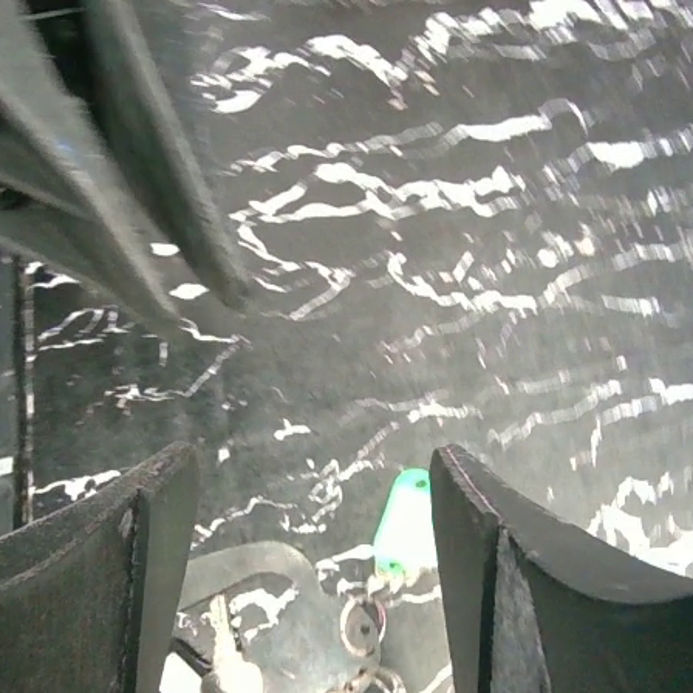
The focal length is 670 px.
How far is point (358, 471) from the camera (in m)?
0.317
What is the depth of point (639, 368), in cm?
32.7
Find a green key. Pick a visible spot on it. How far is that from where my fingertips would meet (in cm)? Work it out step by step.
Where the fingertips would meet: pixel (310, 457), depth ≈ 14.9 cm
Green key: pixel (406, 518), depth ≈ 30.6 cm
Forward = object depth - fingertip depth = 30.6 - 14.9 = 15.7 cm
Right of the fingertips ≈ 3.5 cm
Down from the fingertips ≈ 4.6 cm
Total distance = √(forward² + right² + down²) = √(15.7² + 3.5² + 4.6²) = 16.7 cm
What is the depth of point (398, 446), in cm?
32.1
